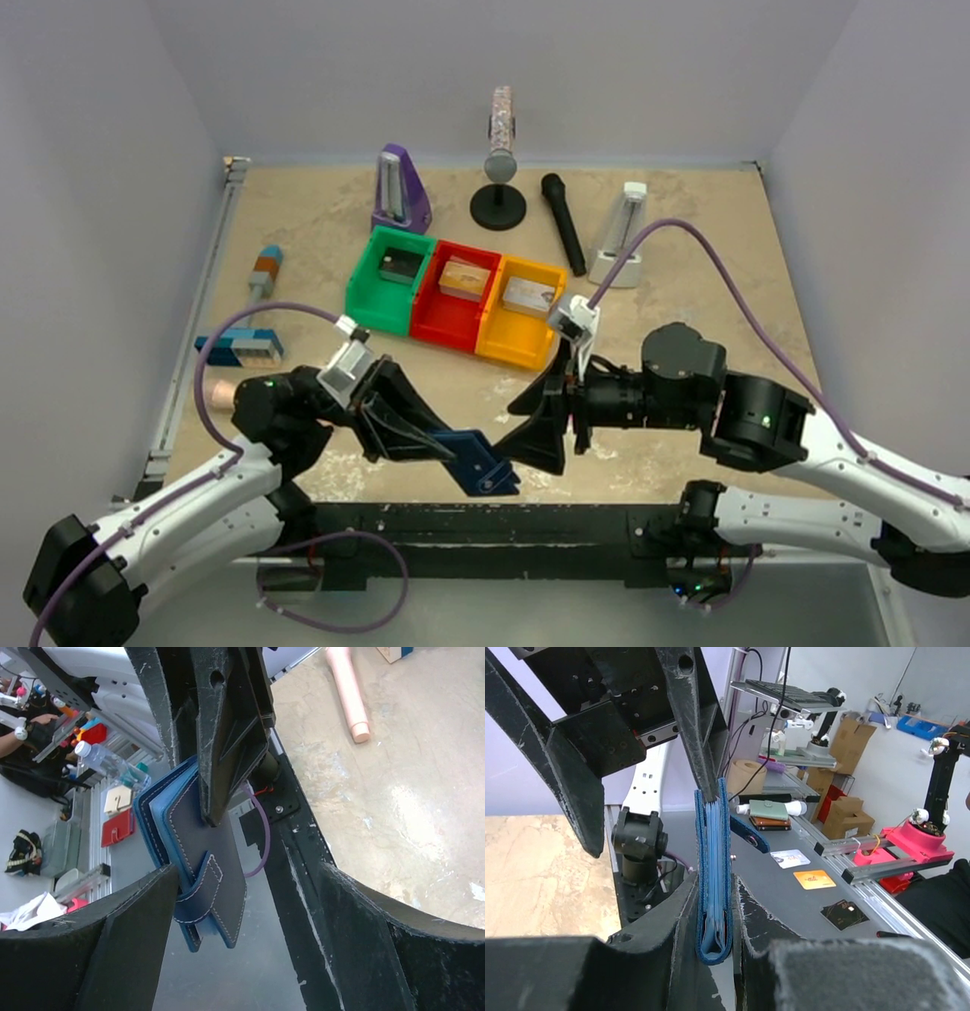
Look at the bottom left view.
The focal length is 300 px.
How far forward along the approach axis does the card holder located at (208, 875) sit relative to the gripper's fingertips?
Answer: 0.6 cm.
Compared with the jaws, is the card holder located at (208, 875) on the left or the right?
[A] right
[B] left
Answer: B
